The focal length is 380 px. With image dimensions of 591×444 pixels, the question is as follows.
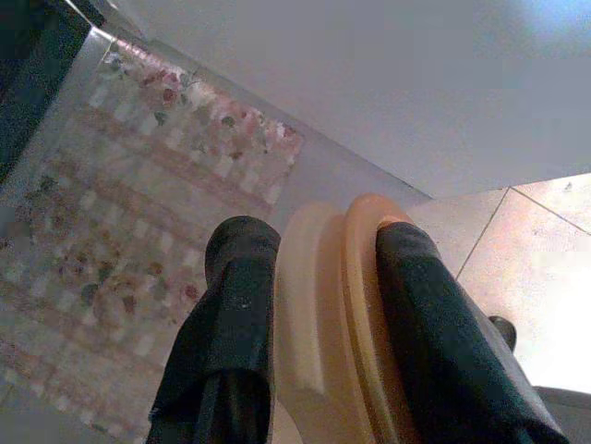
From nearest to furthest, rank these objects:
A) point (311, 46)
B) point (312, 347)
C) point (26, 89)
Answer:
point (312, 347)
point (311, 46)
point (26, 89)

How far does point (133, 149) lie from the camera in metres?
0.643

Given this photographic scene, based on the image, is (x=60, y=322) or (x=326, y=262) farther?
(x=60, y=322)

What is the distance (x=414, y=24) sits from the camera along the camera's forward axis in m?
0.242

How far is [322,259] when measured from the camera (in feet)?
0.253

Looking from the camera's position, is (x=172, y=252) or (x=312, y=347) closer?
(x=312, y=347)

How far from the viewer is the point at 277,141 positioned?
645 millimetres

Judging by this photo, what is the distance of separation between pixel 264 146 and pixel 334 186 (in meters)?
0.139

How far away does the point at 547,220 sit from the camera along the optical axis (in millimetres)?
659

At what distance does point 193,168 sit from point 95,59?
9.90 inches

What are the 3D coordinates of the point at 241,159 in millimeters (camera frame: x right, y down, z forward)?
(-100, -106, 646)

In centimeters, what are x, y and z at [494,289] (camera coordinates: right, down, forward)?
(34.4, 12.1, 65.8)

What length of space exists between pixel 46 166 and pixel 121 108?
164mm

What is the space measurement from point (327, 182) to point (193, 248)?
0.847 ft

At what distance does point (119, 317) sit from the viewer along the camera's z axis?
0.649 m

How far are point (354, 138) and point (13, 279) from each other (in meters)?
0.628

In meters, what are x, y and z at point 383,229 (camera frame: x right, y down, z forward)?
(0.019, 0.002, 0.085)

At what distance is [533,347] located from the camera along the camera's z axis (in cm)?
65.9

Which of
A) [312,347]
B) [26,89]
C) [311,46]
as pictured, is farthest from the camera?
[26,89]

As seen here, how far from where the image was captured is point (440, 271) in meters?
0.066

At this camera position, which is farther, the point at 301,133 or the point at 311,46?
the point at 301,133

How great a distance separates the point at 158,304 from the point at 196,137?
0.975 ft

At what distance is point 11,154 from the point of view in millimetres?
630
